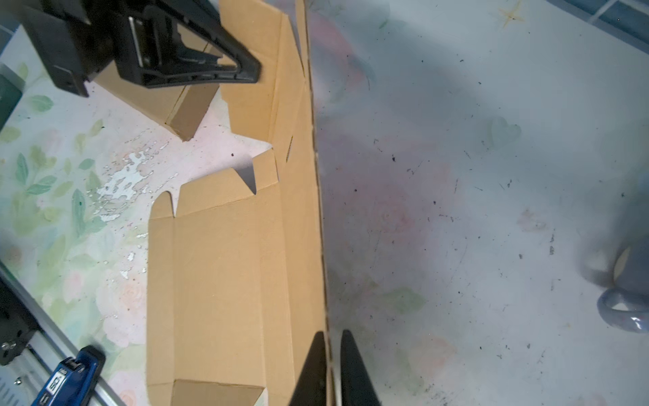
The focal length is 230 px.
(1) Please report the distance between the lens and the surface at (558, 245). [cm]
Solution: ~25.5 centimeters.
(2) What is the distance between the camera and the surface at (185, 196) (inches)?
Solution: ~12.3 inches.
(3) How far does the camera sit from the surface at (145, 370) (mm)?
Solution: ~308 millimeters.
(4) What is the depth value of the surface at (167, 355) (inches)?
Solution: ~11.4 inches.
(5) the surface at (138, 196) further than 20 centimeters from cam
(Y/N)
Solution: Y.
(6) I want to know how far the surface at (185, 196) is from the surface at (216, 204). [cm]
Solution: ~5.3 centimeters.
